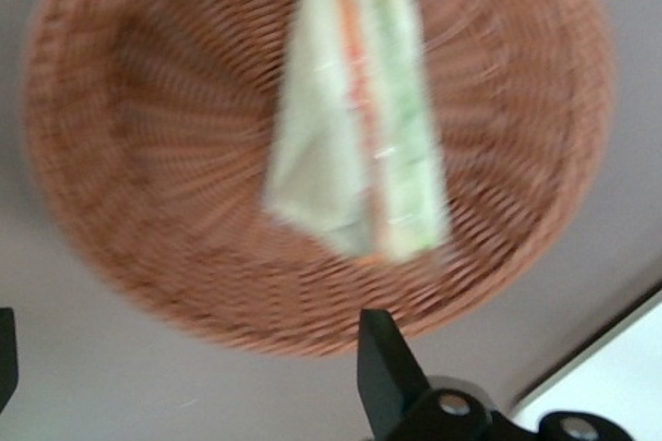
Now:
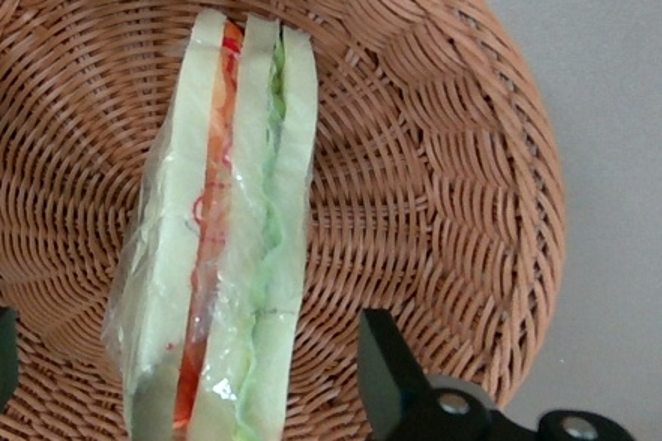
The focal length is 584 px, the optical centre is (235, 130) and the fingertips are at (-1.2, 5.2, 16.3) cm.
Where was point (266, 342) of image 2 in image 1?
[421, 178]
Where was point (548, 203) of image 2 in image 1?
[594, 53]
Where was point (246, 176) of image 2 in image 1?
[377, 70]
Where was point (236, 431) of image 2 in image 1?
[416, 238]
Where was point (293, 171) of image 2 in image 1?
[408, 61]
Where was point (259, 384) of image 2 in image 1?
[423, 207]
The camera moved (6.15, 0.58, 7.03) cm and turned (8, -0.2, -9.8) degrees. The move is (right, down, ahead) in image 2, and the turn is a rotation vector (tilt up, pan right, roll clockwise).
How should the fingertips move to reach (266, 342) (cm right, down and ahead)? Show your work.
In image 1: (421, 178)
Lens distortion: small
With the camera's turn undone = (421, 178) rotated by (-8, 0.2, 9.8) degrees = (410, 294)
Shift in x = 410 - 266 = 144 px
Pixels from centre = 410 - 235 = 175 px
Depth = (focal length × move right - pixels from centre × move ahead) / shift = (584 × 6.15 - 175 × 7.03) / 144 = (3591.6 - 1230.25) / 144 = 2361.35 / 144 = 16.4 cm
Right of the camera = (x - centre x) × depth / focal length = (266 - 235) × 16.4 / 584 = 0.9 cm
Down from the camera = (y - centre y) × depth / focal length = (342 - 130) × 16.4 / 584 = 6.0 cm
Offset = (right, down, depth) - fingertips = (0.9, 6.0, 16.4) - (-1.2, 5.2, 16.3) = (2.1, 0.8, 0.1) cm
Is that point where the fingertips would close? maybe
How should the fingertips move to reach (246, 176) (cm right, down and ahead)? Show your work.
In image 1: (377, 70)
Lens distortion: small
With the camera's turn undone = (377, 70) rotated by (-8, 0.2, 9.8) degrees = (380, 177)
Shift in x = 380 - 246 = 134 px
Pixels from centre = 380 - 235 = 145 px
Depth = (focal length × move right - pixels from centre × move ahead) / shift = (584 × 6.15 - 145 × 7.03) / 134 = (3591.6 - 1019.35) / 134 = 2572.25 / 134 = 19.2 cm
Right of the camera = (x - centre x) × depth / focal length = (246 - 235) × 19.2 / 584 = 0.4 cm
Down from the camera = (y - centre y) × depth / focal length = (176 - 130) × 19.2 / 584 = 1.5 cm
Offset = (right, down, depth) - fingertips = (0.4, 1.5, 19.2) - (-1.2, 5.2, 16.3) = (1.6, -3.7, 2.9) cm
Is that point where the fingertips would close? no
